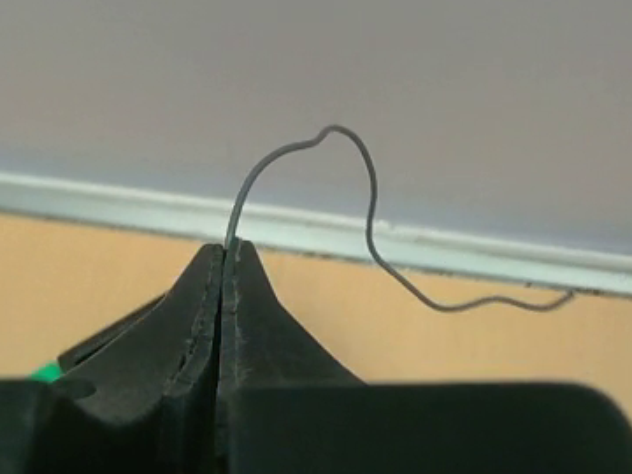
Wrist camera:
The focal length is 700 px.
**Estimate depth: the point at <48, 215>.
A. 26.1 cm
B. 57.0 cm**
B

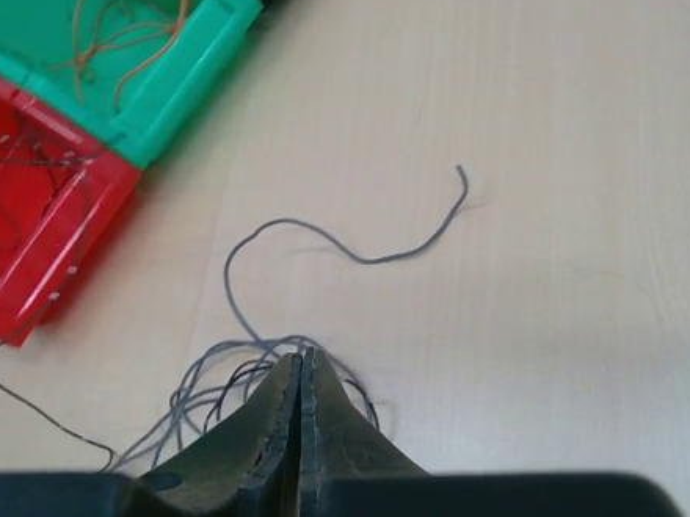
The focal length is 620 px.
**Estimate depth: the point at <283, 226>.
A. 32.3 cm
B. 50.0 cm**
A

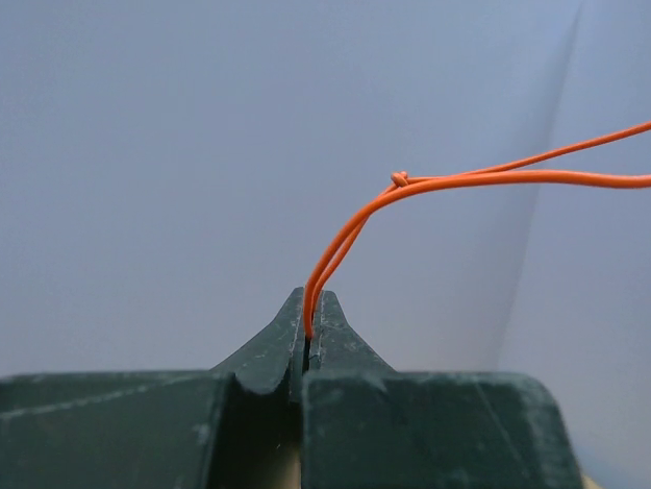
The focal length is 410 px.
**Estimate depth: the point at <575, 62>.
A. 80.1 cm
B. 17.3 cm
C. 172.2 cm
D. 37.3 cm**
A

